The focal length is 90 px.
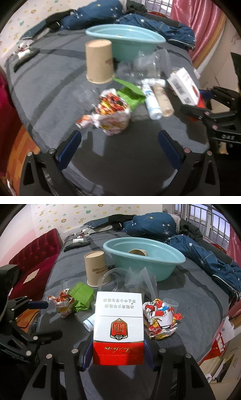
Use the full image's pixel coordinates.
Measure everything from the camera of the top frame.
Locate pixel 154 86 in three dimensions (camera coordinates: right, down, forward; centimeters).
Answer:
(8.4, -4.2, 20.0)

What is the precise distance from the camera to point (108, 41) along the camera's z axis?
166mm

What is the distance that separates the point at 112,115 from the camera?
112 mm

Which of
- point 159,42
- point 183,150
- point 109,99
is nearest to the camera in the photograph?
point 183,150

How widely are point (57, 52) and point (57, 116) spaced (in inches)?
14.11

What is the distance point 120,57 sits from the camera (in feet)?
0.784

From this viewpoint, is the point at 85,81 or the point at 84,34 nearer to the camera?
the point at 85,81

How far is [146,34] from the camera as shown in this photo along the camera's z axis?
299 mm

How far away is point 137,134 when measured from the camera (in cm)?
14.6

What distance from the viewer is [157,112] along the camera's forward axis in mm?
146

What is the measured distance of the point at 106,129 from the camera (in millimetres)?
128

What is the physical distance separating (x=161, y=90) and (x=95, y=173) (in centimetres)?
19.9

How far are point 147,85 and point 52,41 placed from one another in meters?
0.775

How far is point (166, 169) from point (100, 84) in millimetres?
222

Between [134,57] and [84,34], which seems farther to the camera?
[84,34]

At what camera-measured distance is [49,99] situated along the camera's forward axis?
0.567 feet

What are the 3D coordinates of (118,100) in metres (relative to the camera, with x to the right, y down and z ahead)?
(0.000, -0.005, 0.119)
